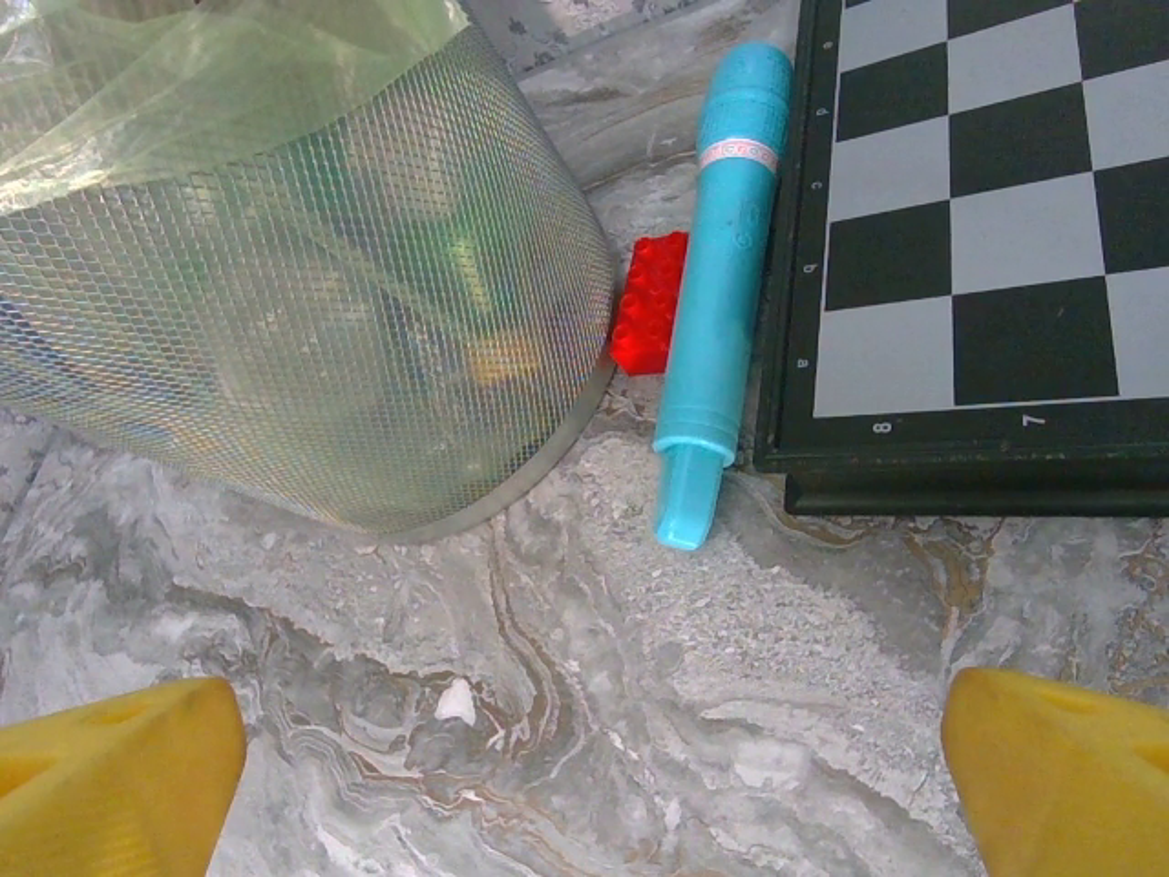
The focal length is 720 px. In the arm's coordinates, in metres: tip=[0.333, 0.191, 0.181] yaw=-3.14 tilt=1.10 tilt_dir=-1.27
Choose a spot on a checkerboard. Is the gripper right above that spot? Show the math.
Checkerboard: at (968, 220)
Spot straight below the gripper: (867, 811)
Gap right in the image: about 0.078 m
Gap up in the image: about 0.164 m
Image right, in the arm's axes = (cos(yaw), sin(yaw)) = (cos(-3.14), sin(-3.14)) = (-1.000, -0.002)
Image up, in the arm's axes = (-sin(yaw), cos(yaw)) = (0.002, -1.000)
Move = gap right * image right + gap up * image up = 0.078 * (-1.000, -0.002) + 0.164 * (0.002, -1.000) = (-0.078, -0.164) m
Goal = tip + move = (0.333, 0.191) + (-0.078, -0.164) = (0.255, 0.027) m
Length of the move = sqrt((-0.078)^2 + (-0.164)^2) = 0.182 m
Lined up (within 0.02 m)? 0.182 >= 0.02, so no
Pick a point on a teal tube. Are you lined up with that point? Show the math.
Teal tube: at (722, 274)
Spot straight below the gripper: (867, 811)
Gap right in the image: about -0.007 m
Gap up in the image: about 0.188 m
Image right, in the arm's axes = (cos(yaw), sin(yaw)) = (cos(-3.14), sin(-3.14)) = (-1.000, -0.002)
Image up, in the arm's axes = (-sin(yaw), cos(yaw)) = (0.002, -1.000)
Move = gap right * image right + gap up * image up = -0.007 * (-1.000, -0.002) + 0.188 * (0.002, -1.000) = (0.007, -0.188) m
Goal = tip + move = (0.333, 0.191) + (0.007, -0.188) = (0.340, 0.003) m
Length of the move = sqrt(0.007^2 + (-0.188)^2) = 0.188 m
Lined up (within 0.02 m)? 0.188 >= 0.02, so no
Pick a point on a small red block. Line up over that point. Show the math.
Small red block: at (649, 326)
Spot straight below the gripper: (867, 811)
Gap right in the image: about -0.045 m
Gap up in the image: about 0.186 m
Image right, in the arm's axes = (cos(yaw), sin(yaw)) = (cos(-3.14), sin(-3.14)) = (-1.000, -0.002)
Image up, in the arm's axes = (-sin(yaw), cos(yaw)) = (0.002, -1.000)
Move = gap right * image right + gap up * image up = -0.045 * (-1.000, -0.002) + 0.186 * (0.002, -1.000) = (0.045, -0.186) m
Goal = tip + move = (0.333, 0.191) + (0.045, -0.186) = (0.378, 0.005) m
Length of the move = sqrt(0.045^2 + (-0.186)^2) = 0.191 m
Lined up before the move (within 0.02 m)? 0.191 >= 0.02, so no
